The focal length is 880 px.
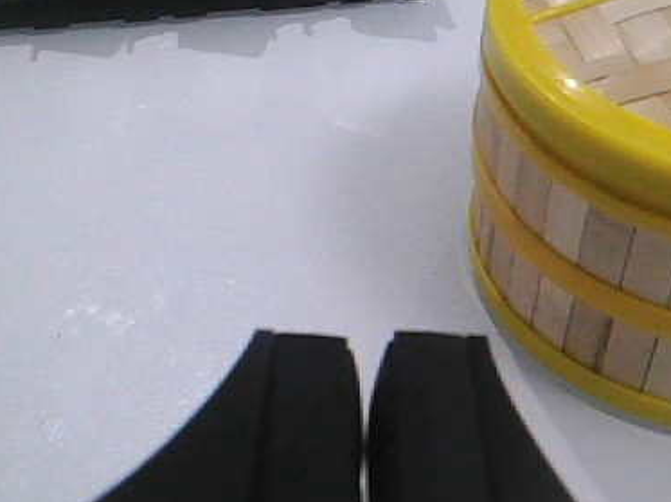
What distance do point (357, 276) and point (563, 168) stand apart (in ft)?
0.51

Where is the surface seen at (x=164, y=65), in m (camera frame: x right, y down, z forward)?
(-0.114, -0.123, 0.585)

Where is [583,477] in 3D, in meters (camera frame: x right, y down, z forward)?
(0.102, 0.092, 0.365)

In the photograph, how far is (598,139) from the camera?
0.30 meters

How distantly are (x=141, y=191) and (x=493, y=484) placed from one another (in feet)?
1.42

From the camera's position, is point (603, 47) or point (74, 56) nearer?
point (603, 47)

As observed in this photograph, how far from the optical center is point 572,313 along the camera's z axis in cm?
36.7

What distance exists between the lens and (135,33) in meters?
0.61

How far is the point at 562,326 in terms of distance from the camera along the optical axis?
0.38 meters

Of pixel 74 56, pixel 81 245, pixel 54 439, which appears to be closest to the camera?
pixel 54 439

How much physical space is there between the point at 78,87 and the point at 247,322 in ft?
0.77

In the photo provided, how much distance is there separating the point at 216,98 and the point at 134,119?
0.05 metres

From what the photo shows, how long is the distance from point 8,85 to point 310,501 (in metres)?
0.55

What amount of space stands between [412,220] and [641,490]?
0.18 meters

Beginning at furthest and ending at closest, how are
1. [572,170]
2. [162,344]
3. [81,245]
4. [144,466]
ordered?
[81,245], [162,344], [572,170], [144,466]

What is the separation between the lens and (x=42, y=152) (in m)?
0.53

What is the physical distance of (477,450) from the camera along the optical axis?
0.302ft

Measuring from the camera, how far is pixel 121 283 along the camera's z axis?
450 mm

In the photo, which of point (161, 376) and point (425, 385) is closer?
point (425, 385)

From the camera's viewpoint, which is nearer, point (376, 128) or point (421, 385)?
point (421, 385)

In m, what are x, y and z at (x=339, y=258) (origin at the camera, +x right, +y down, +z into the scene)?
(0.002, 0.004, 0.457)

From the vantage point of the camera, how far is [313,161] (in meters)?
0.51

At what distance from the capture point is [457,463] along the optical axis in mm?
90
